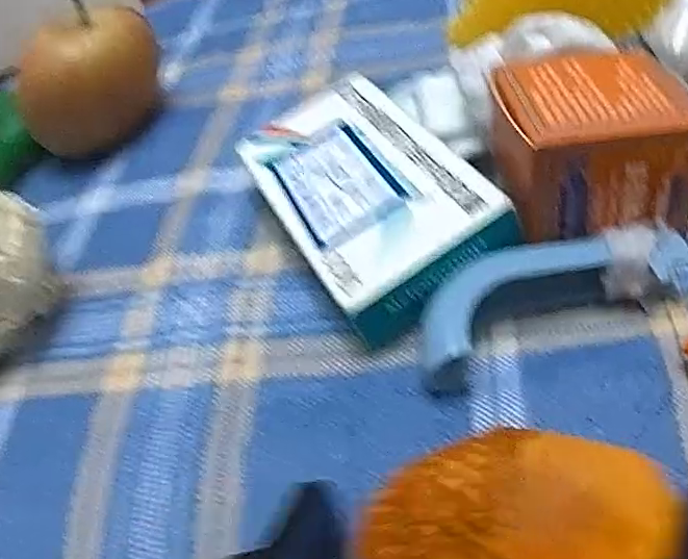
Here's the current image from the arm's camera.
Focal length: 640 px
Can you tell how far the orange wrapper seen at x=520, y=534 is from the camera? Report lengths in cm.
10.0 centimeters.
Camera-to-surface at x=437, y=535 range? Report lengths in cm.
10.3 centimeters.
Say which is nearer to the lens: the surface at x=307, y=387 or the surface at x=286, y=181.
The surface at x=307, y=387.
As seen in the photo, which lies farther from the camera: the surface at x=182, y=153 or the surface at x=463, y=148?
The surface at x=182, y=153.
